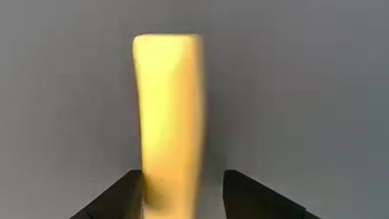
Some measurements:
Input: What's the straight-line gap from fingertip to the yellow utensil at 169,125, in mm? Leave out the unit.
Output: 25
